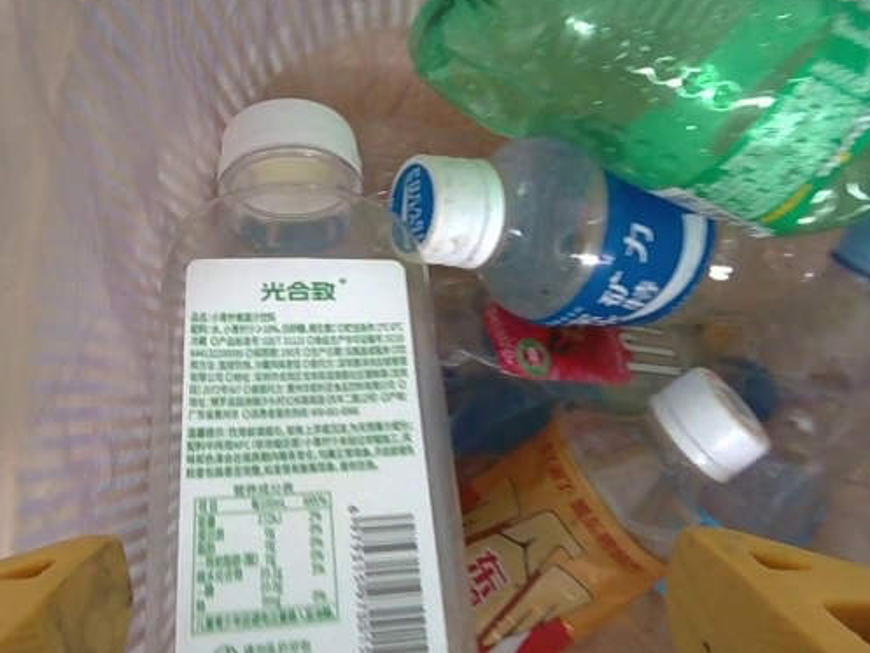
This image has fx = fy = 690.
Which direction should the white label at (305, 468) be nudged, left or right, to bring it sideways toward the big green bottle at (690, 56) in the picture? Right
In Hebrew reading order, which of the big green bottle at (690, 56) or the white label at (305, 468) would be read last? The white label
